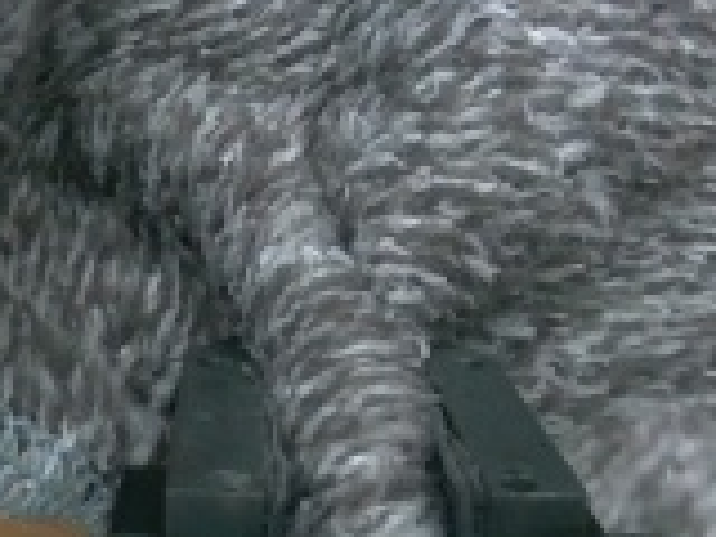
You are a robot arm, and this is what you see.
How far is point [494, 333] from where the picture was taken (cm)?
It's roughly 13.1 centimetres from the lens.
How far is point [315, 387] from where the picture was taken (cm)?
It's 9.5 centimetres away.
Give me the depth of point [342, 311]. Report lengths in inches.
Around 4.2 inches.
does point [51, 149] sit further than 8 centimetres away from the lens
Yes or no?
yes
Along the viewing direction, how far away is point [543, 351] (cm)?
About 13.7 centimetres from the camera.
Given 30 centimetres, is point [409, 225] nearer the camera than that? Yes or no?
yes
